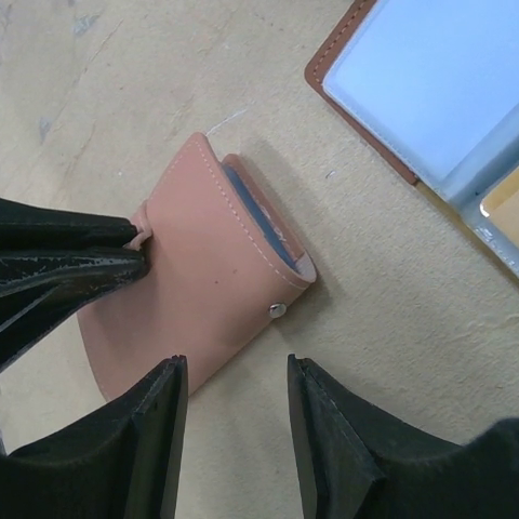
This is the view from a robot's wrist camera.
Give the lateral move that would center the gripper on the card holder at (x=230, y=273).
Probably 0.3 centimeters to the left.
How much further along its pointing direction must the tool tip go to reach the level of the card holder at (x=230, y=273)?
2.9 centimeters forward.
